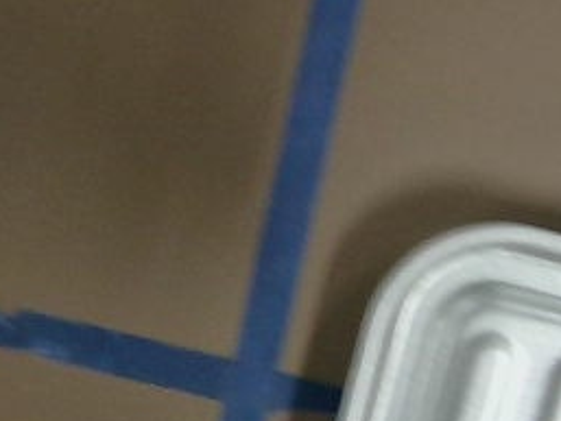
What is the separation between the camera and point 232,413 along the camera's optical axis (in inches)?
9.49

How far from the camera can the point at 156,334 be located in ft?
0.781

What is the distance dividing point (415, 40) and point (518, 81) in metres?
0.025

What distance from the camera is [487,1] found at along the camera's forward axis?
0.220 m

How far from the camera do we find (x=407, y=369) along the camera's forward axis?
0.751ft

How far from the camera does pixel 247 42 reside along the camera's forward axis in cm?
22.4

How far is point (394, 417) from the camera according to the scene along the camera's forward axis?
232 mm

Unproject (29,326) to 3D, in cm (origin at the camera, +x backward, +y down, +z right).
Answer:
(-23.9, 2.6, -5.7)

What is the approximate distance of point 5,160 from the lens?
23.2 centimetres

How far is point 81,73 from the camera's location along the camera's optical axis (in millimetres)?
227

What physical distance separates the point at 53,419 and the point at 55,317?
2.5cm

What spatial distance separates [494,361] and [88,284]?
0.094 m

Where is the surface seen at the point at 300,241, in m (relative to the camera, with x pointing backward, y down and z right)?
(-0.233, 0.007, 0.005)

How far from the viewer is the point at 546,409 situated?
0.228 metres

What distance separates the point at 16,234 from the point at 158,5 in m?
0.061

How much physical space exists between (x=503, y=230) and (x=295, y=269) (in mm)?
48

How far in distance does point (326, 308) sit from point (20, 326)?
0.070m

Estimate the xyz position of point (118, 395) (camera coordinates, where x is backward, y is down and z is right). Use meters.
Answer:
(-0.241, 0.043, -0.037)
